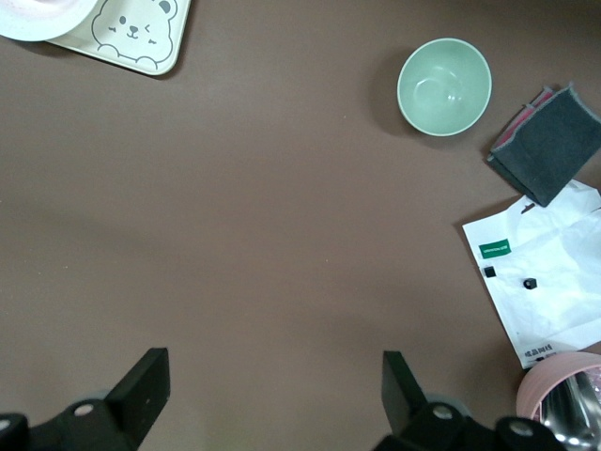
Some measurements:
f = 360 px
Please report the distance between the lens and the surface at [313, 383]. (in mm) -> 599
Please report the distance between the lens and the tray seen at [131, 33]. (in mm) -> 507
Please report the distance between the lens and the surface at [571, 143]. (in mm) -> 515
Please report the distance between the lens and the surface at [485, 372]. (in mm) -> 590
